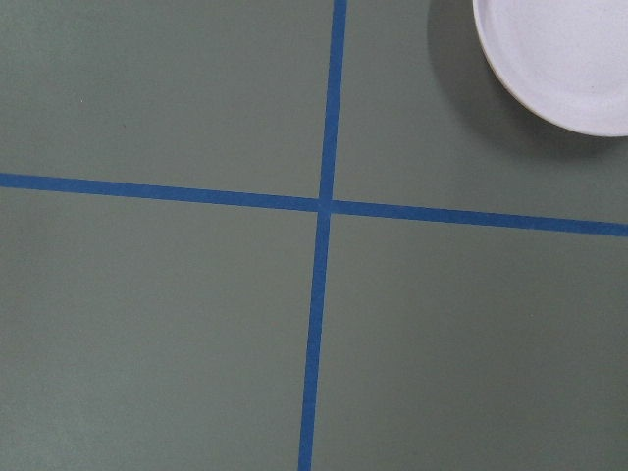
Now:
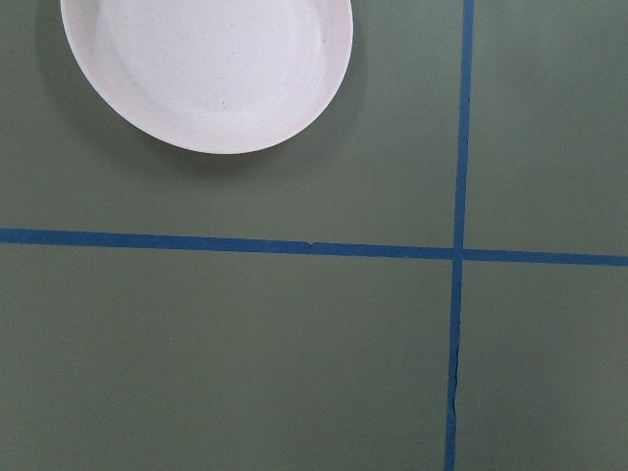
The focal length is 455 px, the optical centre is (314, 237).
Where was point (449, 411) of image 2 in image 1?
out of view
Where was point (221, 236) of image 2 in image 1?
[580, 218]
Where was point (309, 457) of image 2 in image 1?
out of view
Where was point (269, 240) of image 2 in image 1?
[626, 224]
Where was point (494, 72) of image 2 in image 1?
out of view
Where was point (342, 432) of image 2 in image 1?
out of view
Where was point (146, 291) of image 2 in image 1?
[511, 268]
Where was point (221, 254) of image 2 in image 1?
[580, 236]
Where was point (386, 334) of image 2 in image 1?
out of view
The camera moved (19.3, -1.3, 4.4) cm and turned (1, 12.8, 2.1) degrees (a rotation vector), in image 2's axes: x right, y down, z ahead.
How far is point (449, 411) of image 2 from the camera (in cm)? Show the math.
Match in image 1: out of view, so can't triangulate
Estimated depth ≈ 39.6 cm
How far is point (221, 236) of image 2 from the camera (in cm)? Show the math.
Match in image 1: (580, 218)
Lens distortion: small
With the camera's turn undone = (580, 218) rotated by (-1, -12.8, -2.1) degrees = (457, 220)
Shift in x = 457 - 221 = 236 px
Pixels from centre = 457 - 314 = 143 px
Depth = (focal length * move right - pixels from centre * move ahead) / shift = (455 * 19.3 - 143 * 4.4) / 236 = (8781.5 - 629.2) / 236 = 8152.3 / 236 = 34.5 cm
